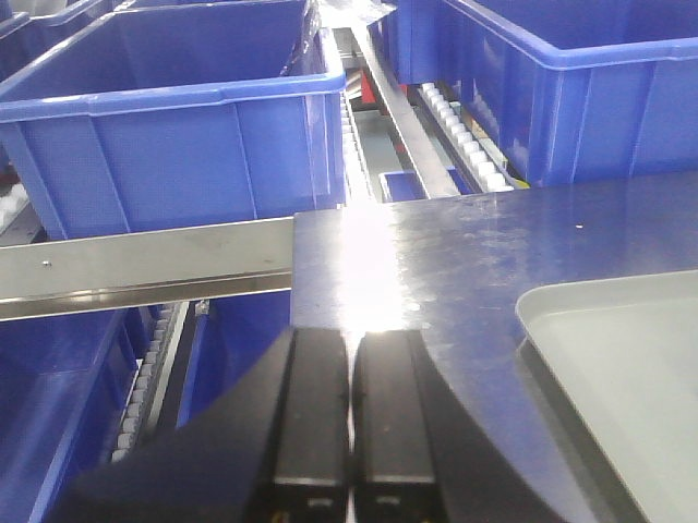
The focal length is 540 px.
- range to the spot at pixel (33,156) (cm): 52.7
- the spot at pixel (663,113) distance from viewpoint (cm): 56.1
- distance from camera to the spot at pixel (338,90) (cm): 49.9
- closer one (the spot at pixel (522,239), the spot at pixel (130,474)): spot at pixel (130,474)
